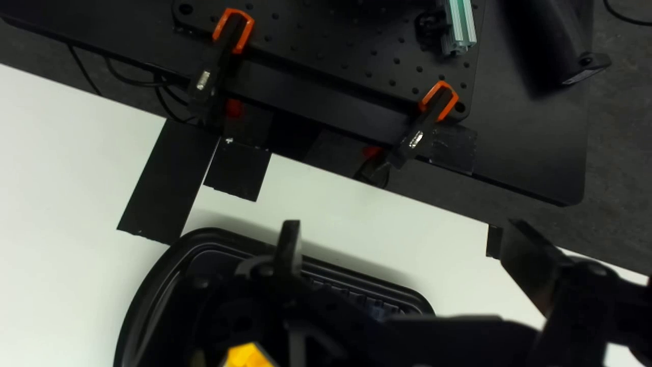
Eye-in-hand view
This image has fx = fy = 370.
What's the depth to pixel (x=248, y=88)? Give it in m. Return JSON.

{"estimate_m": 0.347}

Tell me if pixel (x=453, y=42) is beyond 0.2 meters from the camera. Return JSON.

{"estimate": true}

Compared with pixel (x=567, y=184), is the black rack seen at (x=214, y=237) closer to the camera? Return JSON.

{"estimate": true}

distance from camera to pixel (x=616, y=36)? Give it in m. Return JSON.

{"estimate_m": 1.516}

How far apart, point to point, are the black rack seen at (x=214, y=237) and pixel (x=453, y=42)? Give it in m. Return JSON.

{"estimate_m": 0.297}

